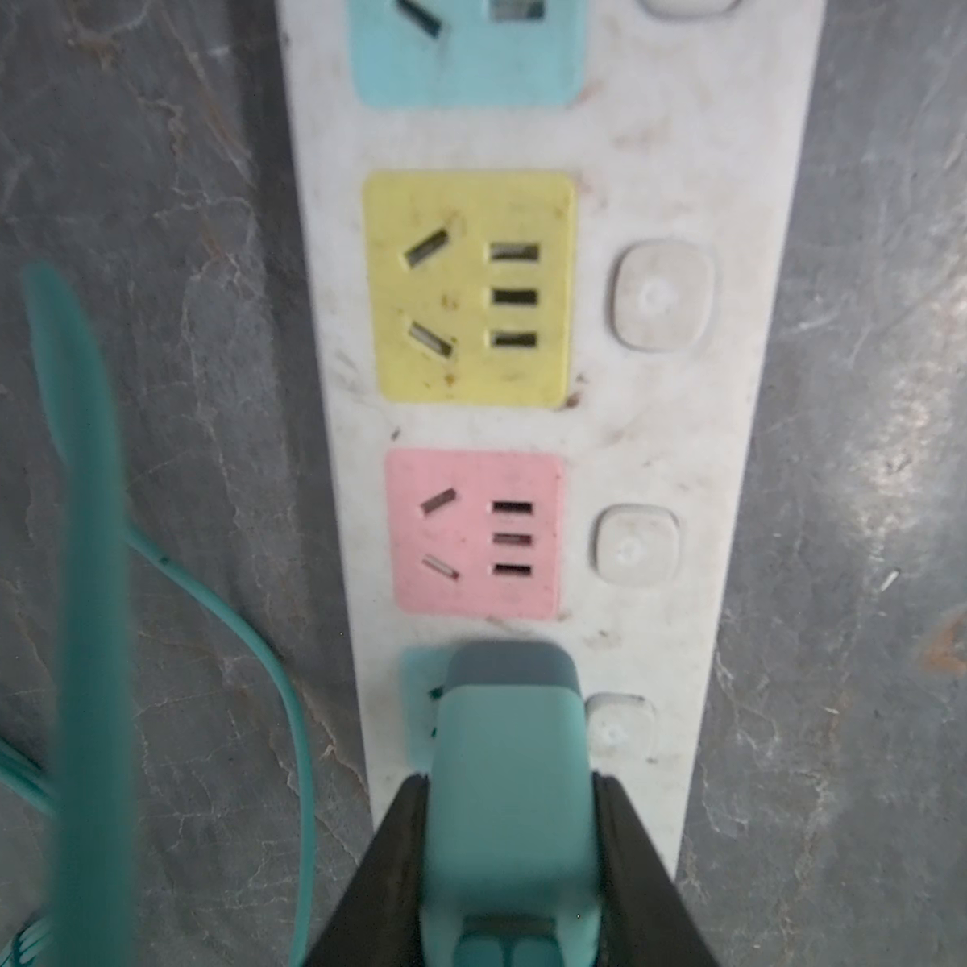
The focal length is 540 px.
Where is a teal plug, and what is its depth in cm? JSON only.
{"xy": [511, 736], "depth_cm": 9.0}
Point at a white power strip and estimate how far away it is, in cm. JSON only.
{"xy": [665, 417], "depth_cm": 9.4}
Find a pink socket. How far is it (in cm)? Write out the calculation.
Position in the image: (473, 536)
Endpoints: (390, 531), (561, 536)
Apparent size = √((561 − 390)² + (536 − 531)²) = 171 px
Physical size ≈ 3.3 cm
Depth = focal length × physical size / apparent size = 540 × 3.3 / 171 = 10.4 cm
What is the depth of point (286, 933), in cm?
20.8
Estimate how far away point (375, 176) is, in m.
0.084
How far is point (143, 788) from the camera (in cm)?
18.6
